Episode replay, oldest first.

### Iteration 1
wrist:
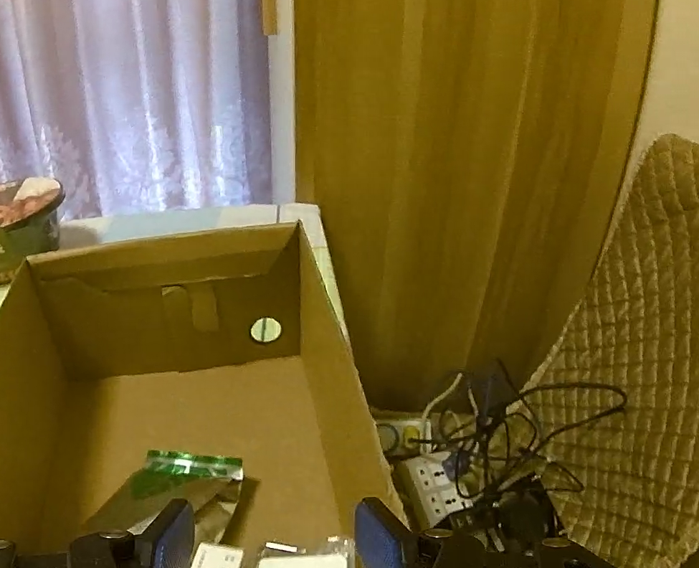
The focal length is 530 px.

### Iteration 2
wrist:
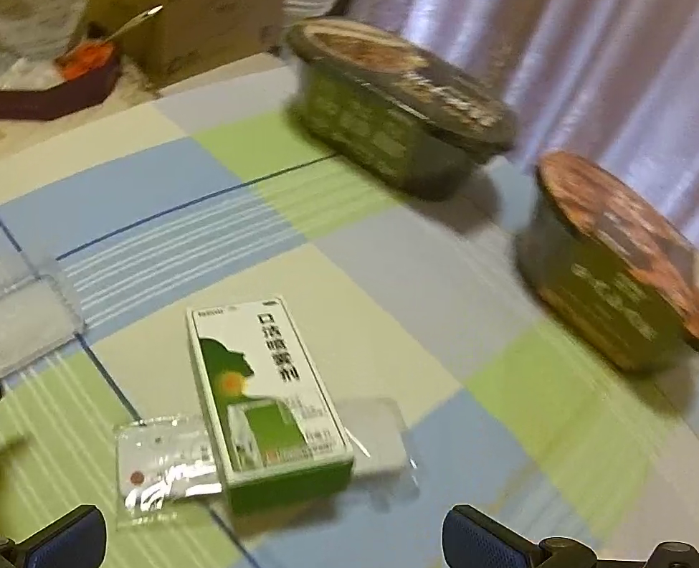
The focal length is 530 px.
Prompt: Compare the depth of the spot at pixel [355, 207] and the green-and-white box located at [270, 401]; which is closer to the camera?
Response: The green-and-white box located at [270, 401] is nearer.

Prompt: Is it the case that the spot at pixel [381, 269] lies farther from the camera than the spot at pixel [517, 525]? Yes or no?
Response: yes

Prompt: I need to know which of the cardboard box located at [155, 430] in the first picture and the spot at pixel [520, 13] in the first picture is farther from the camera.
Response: The farther one is the spot at pixel [520, 13] in the first picture.

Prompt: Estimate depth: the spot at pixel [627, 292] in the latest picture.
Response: Around 0.342m.

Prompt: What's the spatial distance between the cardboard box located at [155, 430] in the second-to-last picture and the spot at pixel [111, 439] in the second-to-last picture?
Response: My estimate is 0.036m.

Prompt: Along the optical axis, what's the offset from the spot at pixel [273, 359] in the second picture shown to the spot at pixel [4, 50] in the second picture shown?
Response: The spot at pixel [4, 50] in the second picture shown sits 0.577m further back.

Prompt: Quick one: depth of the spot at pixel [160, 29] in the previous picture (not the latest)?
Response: Looks like 1.267m.

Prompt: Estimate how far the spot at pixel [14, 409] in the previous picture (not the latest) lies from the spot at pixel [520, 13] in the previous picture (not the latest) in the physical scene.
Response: Around 0.691m, point to point.

